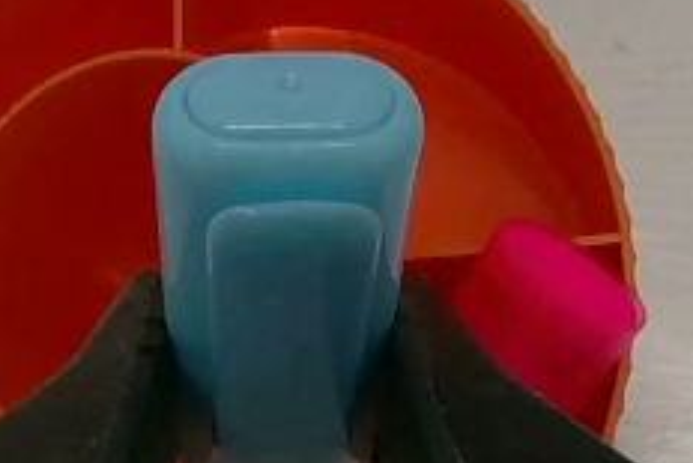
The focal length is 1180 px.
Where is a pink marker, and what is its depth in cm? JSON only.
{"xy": [545, 309], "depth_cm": 17.3}
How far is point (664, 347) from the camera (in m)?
0.265
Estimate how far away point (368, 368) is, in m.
0.124
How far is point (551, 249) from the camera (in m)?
0.177
